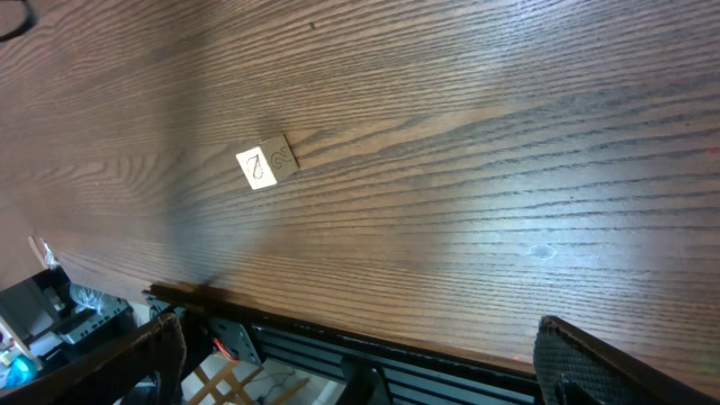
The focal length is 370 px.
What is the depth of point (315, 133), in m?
0.271
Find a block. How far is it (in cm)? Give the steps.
Pixel: (268, 163)
Endpoints: (245, 174), (291, 152)
Size in pixels = √((291 - 245)² + (174 - 152)²) = 51 px
True size ≈ 3.9 cm
Distance = focal length · true size / size in pixels = 370 · 3.9 / 51 = 28.3 cm
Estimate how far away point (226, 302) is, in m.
0.471
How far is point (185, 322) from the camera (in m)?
0.455
